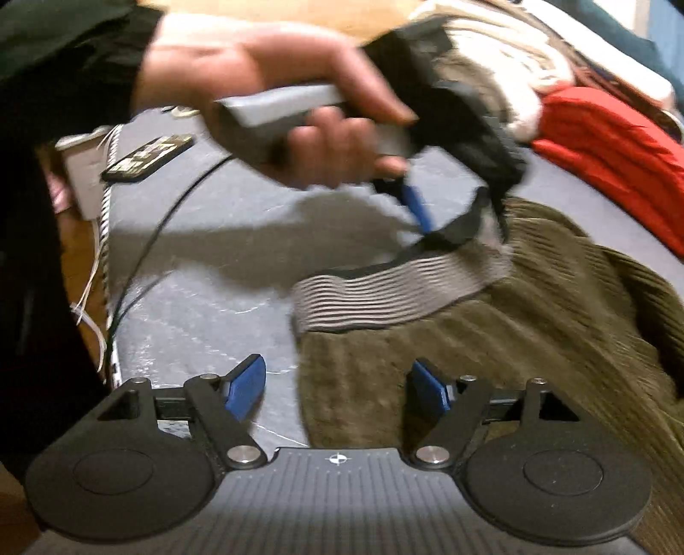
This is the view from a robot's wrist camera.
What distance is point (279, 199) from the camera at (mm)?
369 mm

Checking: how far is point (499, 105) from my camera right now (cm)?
74.6 cm

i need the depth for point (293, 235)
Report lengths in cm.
31.8 cm

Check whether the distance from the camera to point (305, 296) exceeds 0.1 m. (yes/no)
yes

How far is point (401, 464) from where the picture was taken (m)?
0.055 m

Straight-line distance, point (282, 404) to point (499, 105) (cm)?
96.9 cm

